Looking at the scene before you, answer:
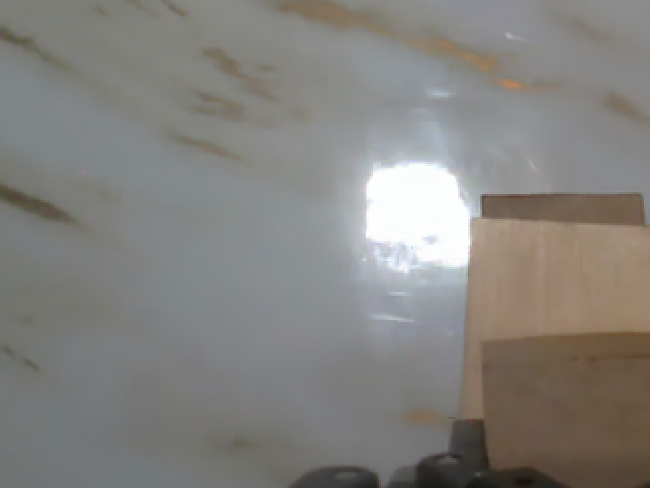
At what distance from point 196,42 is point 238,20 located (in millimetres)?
20

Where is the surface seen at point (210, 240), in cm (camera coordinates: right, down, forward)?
(-4.8, -0.2, 38.8)

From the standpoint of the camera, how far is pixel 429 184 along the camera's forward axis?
1.233ft

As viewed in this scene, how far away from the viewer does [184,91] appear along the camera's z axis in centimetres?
39.8

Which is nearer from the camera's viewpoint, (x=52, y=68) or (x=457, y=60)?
(x=457, y=60)

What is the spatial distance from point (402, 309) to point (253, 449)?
0.270ft

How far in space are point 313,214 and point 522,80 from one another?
0.11m

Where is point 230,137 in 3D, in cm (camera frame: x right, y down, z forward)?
(-4.0, -4.6, 39.2)

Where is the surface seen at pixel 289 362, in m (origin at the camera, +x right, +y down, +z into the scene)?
(-0.014, 0.049, 0.376)

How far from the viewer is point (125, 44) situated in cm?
40.5

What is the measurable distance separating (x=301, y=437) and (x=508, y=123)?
0.16 metres

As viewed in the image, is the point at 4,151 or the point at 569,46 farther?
the point at 4,151

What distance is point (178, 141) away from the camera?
396 mm

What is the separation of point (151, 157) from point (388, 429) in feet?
0.50

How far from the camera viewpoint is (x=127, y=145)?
0.40 meters

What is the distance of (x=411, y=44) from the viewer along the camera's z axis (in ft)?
1.26

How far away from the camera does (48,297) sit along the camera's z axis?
39.6cm

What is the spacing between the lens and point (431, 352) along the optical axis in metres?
0.37

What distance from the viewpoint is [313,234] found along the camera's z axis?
1.251ft

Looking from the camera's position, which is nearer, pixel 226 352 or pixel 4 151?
pixel 226 352

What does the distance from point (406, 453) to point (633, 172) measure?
0.491 feet
